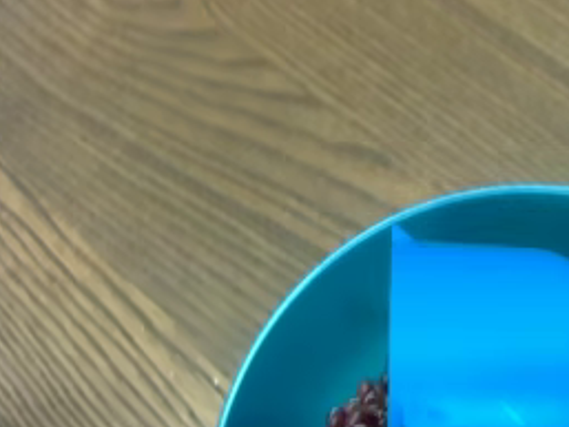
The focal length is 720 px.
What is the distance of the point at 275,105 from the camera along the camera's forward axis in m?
0.35

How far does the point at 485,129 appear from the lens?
322 mm

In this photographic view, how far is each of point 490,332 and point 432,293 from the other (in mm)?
14

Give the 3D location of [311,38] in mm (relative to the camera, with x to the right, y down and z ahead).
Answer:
(15, -86, 364)

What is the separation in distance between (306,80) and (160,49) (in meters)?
0.08

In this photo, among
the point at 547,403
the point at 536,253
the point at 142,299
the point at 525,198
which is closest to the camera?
the point at 547,403

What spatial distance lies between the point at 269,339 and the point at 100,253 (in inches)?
6.32

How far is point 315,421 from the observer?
230 millimetres

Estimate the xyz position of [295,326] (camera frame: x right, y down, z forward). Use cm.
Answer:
(0.4, 3.2, 20.7)

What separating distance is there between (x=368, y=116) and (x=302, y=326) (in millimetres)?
156

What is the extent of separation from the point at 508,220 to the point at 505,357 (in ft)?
0.33

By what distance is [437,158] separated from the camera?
1.054 ft

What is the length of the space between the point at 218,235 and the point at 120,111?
8.6 cm

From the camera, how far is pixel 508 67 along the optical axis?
1.094 feet

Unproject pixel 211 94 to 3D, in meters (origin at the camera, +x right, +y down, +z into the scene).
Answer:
(-0.033, -0.057, 0.363)

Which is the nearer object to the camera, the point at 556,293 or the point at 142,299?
the point at 556,293

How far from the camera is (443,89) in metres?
0.34

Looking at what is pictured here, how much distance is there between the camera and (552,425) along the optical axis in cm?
10.8

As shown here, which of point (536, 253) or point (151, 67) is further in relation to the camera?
point (151, 67)

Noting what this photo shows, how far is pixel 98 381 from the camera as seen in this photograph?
31.4 cm

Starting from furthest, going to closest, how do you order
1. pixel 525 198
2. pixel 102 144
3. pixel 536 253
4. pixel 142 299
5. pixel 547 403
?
pixel 102 144
pixel 142 299
pixel 525 198
pixel 536 253
pixel 547 403

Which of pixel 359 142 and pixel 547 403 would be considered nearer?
pixel 547 403

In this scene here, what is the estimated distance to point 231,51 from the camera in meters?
0.37
